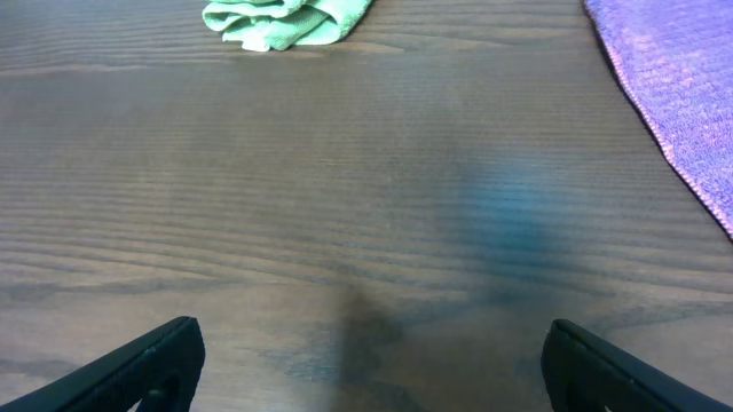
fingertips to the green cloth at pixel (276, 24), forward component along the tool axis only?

About 24.5 cm.

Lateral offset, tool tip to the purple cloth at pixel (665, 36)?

19.8 cm to the right.

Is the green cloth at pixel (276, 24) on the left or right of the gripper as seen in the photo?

Left.

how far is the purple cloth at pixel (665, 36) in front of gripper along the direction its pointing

About 20.0 cm.

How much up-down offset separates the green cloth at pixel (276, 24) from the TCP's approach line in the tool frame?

7.3 cm up.

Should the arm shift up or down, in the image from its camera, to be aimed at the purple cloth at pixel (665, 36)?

Up.

